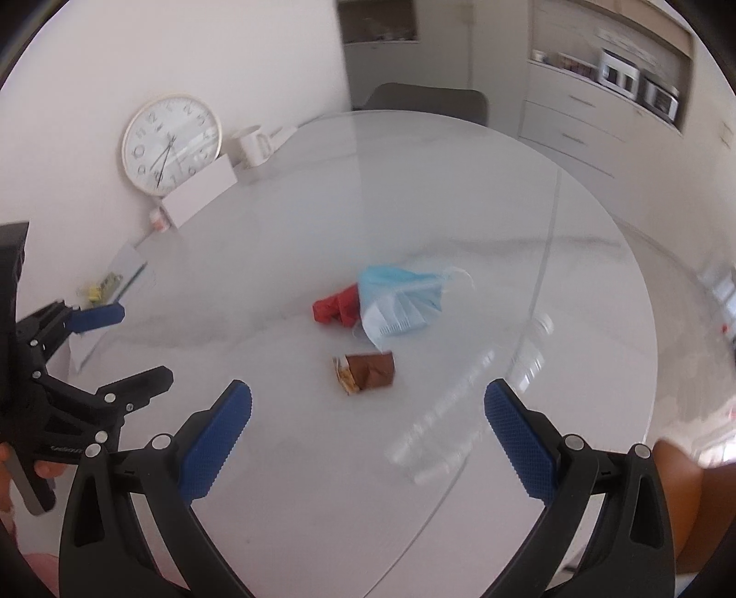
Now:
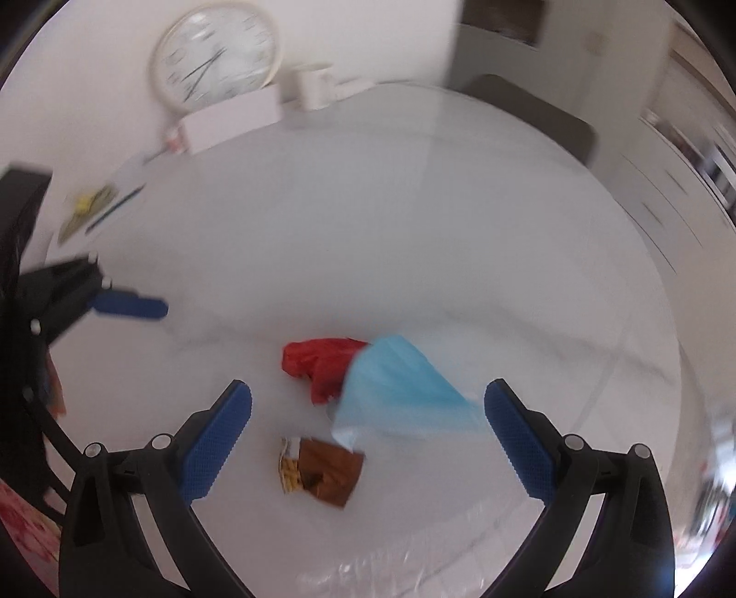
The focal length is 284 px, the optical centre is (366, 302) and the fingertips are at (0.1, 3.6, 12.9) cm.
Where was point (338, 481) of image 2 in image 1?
[381, 372]
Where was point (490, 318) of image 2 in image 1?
[439, 247]
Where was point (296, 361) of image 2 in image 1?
[324, 306]
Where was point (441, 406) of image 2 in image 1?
[426, 283]
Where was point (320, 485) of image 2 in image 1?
[370, 379]
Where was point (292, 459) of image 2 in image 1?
[345, 368]
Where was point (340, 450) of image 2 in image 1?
[374, 356]
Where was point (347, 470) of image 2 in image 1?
[384, 365]
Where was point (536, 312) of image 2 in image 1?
[471, 234]
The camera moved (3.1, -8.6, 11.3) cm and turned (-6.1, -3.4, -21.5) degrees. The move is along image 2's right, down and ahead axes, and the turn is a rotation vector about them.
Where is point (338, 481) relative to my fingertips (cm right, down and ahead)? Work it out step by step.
Match in image 1: (381, 372)
Lens distortion: too large to triangulate
Estimated depth ≈ 17.2 cm
Right of the camera ≈ -2.0 cm
Down from the camera ≈ 12.7 cm
From the fingertips = (right, down, depth) − fingertips = (-2.0, 12.7, 17.2) − (0.1, 3.6, 12.9) = (-2.1, 9.1, 4.3) cm
Between the fingers? no
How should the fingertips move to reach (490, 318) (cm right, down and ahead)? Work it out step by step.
Match in image 1: (439, 247)
Lens distortion: small
Without the rotation = (439, 247) rotated by (6.1, 3.4, 21.5) degrees = (480, 250)
Disparity in y = 250 − 318 = -68 px
Pixels from centre = 250 − 302 = -52 px
Depth = (focal length × move down − pixels from centre × move ahead) ÷ disparity = (284 × (-8.6) − (-52) × 11.3) ÷ (-68) = (-2442.4 − (-587.6)) ÷ (-68) = -1854.8 ÷ (-68) = 27.3 cm
Right of the camera ≈ 12.6 cm
Down from the camera ≈ 1.6 cm
From the fingertips = (right, down, depth) − fingertips = (12.6, 1.6, 27.3) − (0.1, 3.6, 12.9) = (12.5, -2.0, 14.4) cm
Between the fingers? no
